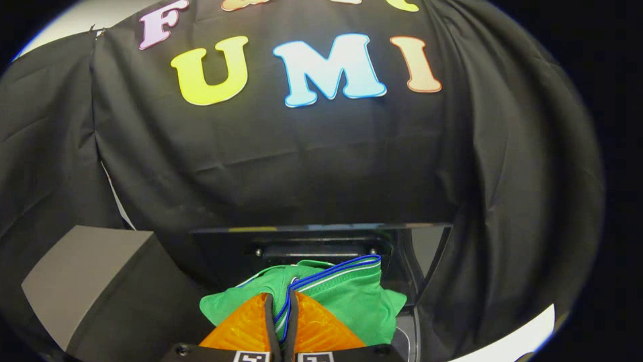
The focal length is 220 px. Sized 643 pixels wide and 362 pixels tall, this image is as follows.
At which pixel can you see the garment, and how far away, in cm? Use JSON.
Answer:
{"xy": [349, 291], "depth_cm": 13.4}

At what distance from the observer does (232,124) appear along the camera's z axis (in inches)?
28.92

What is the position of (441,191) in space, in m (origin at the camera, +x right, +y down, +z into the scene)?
(0.558, 0.040, 0.890)

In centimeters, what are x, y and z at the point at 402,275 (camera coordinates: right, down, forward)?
(12.9, 15.8, 28.3)

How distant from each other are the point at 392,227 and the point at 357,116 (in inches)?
23.82

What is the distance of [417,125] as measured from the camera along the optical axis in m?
0.78

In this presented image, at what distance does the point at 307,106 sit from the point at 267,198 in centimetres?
43.1

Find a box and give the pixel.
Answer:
[84,284]

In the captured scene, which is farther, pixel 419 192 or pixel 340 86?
pixel 419 192

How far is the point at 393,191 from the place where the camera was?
866mm

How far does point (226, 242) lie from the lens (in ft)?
0.89

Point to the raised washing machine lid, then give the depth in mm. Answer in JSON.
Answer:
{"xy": [323, 231], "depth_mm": 258}

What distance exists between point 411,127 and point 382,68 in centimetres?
28.6

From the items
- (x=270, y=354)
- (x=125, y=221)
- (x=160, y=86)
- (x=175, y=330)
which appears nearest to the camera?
(x=270, y=354)

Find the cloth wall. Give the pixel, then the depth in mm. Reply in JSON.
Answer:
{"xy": [282, 163], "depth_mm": 794}

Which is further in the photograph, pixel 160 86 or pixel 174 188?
pixel 174 188

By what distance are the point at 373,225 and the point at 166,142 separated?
0.85 metres

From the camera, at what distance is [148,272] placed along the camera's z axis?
0.754 feet

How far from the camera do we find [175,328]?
227 mm

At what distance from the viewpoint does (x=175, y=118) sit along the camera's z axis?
67.7 cm

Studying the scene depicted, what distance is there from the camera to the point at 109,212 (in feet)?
2.01
